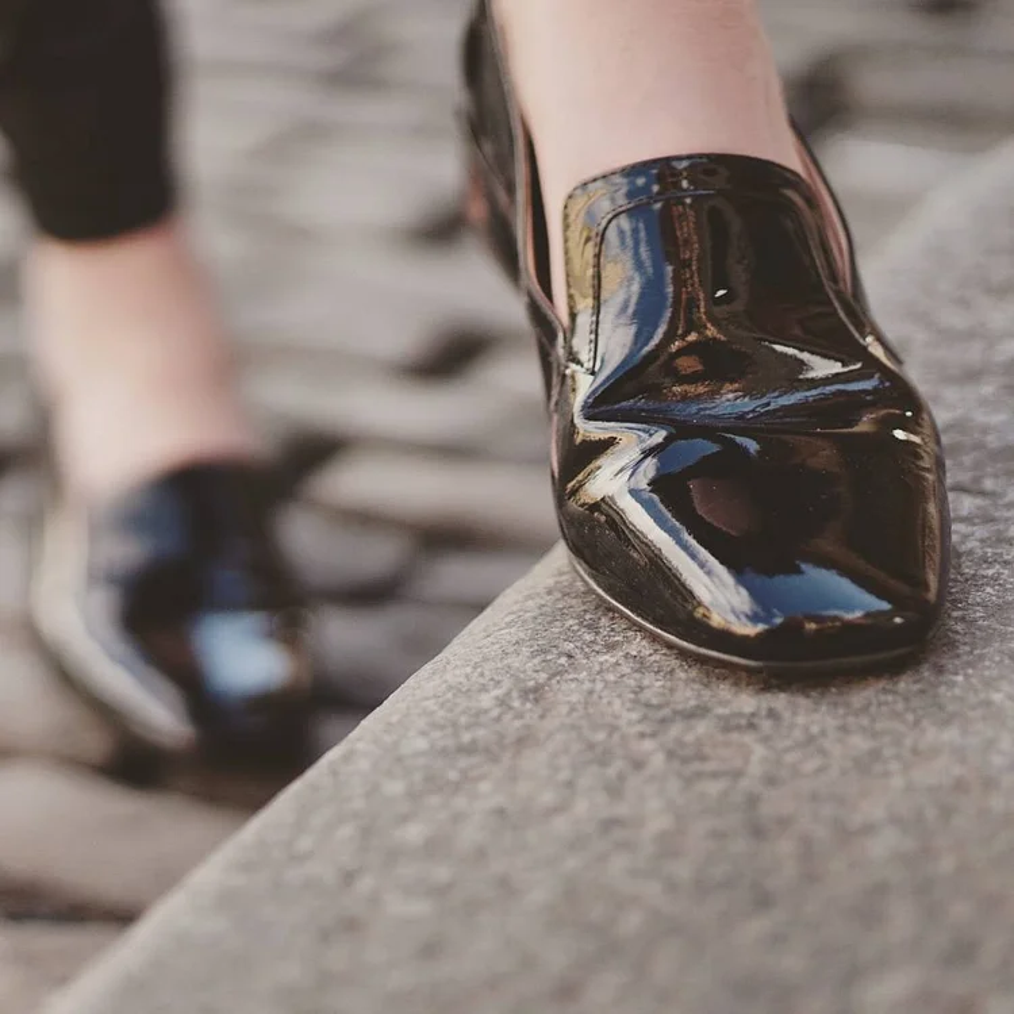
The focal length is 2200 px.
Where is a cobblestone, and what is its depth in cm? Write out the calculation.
Pixel: (441, 495)
Edges: (314, 479), (552, 511)
Size in the image = √((552 - 314)² + (511 - 479)²) = 240 px
Real size ≈ 9.6 cm
Depth = focal length · real size / size in the image = 2200 · 9.6 / 240 = 88.0 cm
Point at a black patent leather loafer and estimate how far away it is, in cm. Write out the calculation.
Pixel: (177, 611)
Edges: (64, 500), (277, 741)
Size in the image = √((277 - 64)² + (741 - 500)²) = 322 px
Real size ≈ 11.3 cm
Depth = focal length · real size / size in the image = 2200 · 11.3 / 322 = 77.2 cm
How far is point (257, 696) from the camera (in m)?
0.743
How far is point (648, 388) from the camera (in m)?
0.552
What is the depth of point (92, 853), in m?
0.696
